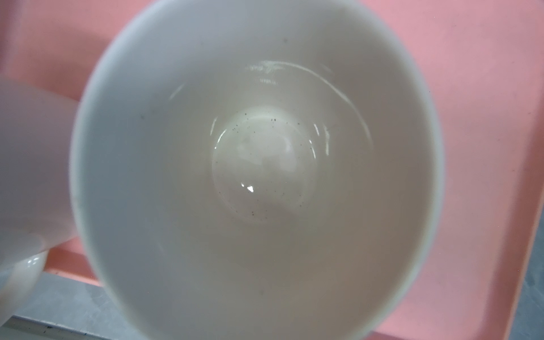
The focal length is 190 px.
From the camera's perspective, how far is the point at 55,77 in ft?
0.413

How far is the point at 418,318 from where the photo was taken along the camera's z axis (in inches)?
5.51

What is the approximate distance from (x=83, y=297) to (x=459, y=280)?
271 mm

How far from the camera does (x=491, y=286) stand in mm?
142

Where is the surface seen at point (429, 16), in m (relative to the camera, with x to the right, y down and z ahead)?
(0.119, -0.100, 0.138)

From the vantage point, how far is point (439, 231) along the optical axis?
14.0 centimetres

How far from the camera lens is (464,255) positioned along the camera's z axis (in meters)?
0.141

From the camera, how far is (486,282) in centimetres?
14.2

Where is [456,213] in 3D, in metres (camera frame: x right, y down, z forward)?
(0.141, 0.034, 0.140)

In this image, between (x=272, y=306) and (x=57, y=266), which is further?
(x=57, y=266)

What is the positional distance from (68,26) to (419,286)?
296 mm

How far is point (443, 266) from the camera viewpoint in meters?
0.140

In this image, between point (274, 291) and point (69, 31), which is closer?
point (274, 291)

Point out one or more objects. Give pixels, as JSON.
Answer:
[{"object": "pale cup", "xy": [265, 176]}]

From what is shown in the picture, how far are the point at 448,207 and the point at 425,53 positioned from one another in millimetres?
106

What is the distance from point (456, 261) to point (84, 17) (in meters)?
0.306

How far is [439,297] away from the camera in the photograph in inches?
5.53

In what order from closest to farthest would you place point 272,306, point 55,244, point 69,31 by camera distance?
point 272,306
point 55,244
point 69,31
